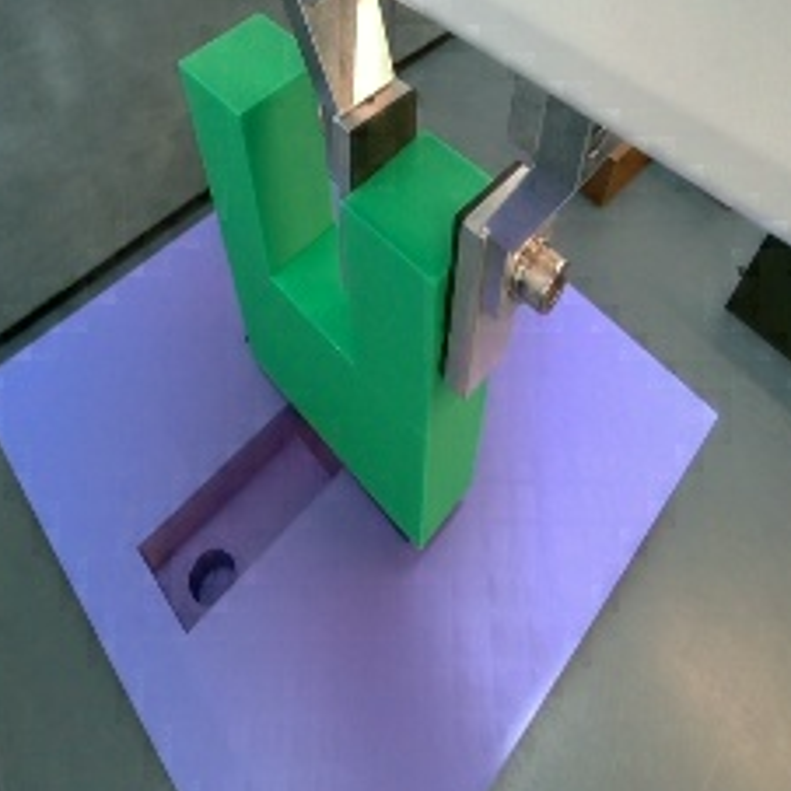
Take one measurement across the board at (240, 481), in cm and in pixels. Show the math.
Real size: about 24.3 cm
Endpoints: (25, 348), (558, 678)
Size in pixels = sqrt((558 - 25)^2 + (678 - 348)^2) = 627 px
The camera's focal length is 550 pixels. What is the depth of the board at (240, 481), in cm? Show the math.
Depth = focal length * real size / size in pixels = 550 * 24.3 / 627 = 21.3 cm
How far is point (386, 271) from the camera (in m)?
0.134
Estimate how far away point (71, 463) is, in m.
0.218
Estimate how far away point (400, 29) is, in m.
0.426
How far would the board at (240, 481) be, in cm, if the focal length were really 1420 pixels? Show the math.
Depth = focal length * real size / size in pixels = 1420 * 24.3 / 627 = 55.0 cm
